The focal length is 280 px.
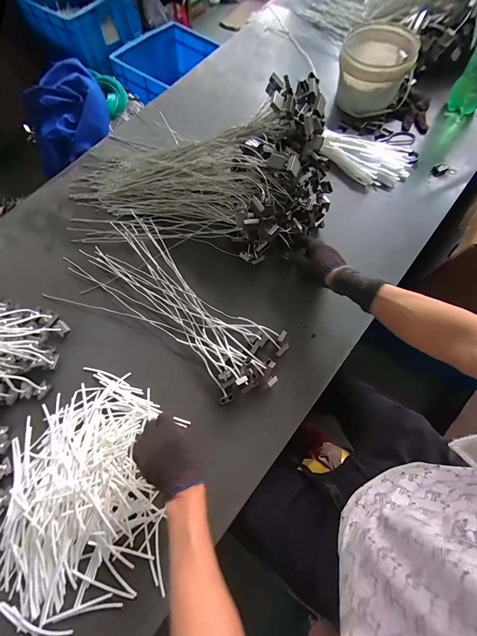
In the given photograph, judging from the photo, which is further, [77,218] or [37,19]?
[37,19]

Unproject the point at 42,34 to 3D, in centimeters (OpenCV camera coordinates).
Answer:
(-121.6, -175.3, 180.5)

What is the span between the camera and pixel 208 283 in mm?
750

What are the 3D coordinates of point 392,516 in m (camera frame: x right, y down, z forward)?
(0.190, 0.246, 0.330)

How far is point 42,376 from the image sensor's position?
620mm

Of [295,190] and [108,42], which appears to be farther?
[108,42]

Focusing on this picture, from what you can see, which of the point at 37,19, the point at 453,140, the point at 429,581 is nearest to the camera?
the point at 429,581

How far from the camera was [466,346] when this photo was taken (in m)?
0.399

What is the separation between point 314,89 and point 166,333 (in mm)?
621

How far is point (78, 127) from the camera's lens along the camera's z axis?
1.113 meters

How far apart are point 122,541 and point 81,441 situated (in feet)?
0.655

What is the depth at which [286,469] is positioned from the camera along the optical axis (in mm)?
604

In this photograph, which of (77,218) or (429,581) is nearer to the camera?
(429,581)

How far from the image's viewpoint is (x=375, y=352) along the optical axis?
136.4 centimetres

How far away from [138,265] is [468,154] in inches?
42.52

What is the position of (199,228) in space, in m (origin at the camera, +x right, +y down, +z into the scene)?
(-0.102, -0.230, 0.730)

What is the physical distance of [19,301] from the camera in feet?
2.353

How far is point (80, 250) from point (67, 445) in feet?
1.628

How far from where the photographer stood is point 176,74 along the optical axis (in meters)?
1.770

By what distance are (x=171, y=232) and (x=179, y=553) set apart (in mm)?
668

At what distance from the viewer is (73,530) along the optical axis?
49.3 cm

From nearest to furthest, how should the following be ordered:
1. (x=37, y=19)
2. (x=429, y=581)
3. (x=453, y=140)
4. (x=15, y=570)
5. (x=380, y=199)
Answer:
1. (x=429, y=581)
2. (x=15, y=570)
3. (x=380, y=199)
4. (x=453, y=140)
5. (x=37, y=19)

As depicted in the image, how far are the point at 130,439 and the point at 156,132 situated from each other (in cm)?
94.5
